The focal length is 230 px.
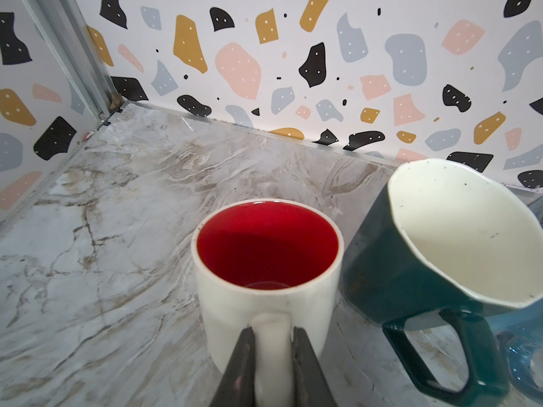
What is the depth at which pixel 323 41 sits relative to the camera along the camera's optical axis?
0.830 ft

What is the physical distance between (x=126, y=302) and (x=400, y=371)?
0.224 metres

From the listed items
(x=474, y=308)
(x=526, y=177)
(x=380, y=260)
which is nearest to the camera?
(x=474, y=308)

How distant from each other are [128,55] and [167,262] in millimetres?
265

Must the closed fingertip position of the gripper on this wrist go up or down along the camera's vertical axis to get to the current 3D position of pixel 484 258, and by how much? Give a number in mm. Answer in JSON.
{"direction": "up", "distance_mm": 24}

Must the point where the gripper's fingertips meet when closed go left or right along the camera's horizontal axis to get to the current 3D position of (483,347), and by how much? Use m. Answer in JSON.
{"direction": "right", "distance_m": 0.091}

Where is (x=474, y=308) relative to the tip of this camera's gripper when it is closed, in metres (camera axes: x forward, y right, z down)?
(0.006, 0.090, -0.011)

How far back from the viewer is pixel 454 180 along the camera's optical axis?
14.0 cm

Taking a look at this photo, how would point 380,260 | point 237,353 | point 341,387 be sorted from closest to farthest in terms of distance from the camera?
1. point 237,353
2. point 380,260
3. point 341,387

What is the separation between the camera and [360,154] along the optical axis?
33.2cm

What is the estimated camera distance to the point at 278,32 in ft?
0.837

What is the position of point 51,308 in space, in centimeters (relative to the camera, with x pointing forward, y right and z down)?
(17.8, -17.0, 7.6)

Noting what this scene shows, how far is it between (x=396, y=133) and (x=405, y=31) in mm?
113

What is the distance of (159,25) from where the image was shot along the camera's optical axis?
10.76 inches

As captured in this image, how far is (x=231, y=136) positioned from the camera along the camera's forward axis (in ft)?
1.011

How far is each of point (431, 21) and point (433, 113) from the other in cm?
9.8

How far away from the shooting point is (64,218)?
0.221 m

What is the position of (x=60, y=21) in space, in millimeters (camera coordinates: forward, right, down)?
(270, -234, -189)

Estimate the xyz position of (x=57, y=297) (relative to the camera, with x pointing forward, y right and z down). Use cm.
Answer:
(18.2, -16.9, 7.0)

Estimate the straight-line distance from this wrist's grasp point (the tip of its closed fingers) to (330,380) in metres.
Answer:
0.108

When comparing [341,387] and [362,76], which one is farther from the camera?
[362,76]

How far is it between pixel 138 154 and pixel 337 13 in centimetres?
25.7

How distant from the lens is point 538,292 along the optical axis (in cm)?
9.7

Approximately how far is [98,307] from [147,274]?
0.129 feet

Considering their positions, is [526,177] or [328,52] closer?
[328,52]

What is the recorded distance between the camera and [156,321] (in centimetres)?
17.7

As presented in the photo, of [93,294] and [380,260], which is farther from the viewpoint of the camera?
[93,294]
